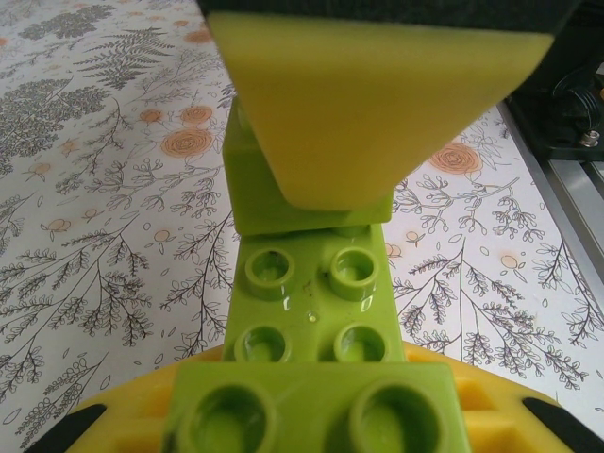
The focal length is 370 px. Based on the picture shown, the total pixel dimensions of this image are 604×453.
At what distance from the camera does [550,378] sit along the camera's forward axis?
16.2cm

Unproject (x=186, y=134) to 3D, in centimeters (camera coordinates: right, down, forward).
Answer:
(-9.5, -7.4, 29.4)

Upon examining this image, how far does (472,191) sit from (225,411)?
236 mm

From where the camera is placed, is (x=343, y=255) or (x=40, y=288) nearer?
(x=343, y=255)

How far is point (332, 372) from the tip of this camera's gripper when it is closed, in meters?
0.042

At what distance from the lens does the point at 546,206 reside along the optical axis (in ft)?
0.778

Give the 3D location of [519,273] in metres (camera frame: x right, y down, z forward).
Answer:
(0.118, 0.025, 0.201)

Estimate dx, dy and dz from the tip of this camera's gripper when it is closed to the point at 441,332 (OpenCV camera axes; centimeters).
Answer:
(6.4, 1.7, 8.4)

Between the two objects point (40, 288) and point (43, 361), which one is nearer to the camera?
point (43, 361)

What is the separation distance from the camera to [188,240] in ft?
0.718

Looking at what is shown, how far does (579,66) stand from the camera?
0.282 metres

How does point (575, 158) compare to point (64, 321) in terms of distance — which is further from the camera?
point (575, 158)

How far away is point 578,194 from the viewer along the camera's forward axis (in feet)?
0.801

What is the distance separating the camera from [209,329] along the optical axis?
0.180m

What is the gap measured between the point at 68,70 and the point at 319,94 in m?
0.443

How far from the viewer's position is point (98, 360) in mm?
169

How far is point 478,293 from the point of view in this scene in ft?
0.631

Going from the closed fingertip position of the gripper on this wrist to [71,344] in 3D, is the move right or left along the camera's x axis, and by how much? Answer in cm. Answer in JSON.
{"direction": "left", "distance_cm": 11.4}

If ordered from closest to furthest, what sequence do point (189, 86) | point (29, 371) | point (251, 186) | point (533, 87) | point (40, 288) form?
1. point (251, 186)
2. point (29, 371)
3. point (40, 288)
4. point (533, 87)
5. point (189, 86)

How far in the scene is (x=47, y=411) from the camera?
0.154m

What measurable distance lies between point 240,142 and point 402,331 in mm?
143

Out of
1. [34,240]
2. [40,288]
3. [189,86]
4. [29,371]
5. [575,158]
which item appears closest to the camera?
[29,371]

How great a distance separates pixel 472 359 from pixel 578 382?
0.045 metres

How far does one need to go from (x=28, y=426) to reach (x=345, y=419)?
0.548 feet

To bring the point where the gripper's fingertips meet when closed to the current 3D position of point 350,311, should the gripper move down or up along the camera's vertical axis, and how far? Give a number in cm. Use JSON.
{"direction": "up", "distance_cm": 1.9}

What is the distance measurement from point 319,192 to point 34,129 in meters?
0.337

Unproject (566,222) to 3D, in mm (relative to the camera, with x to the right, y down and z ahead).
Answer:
(163, -3, 227)
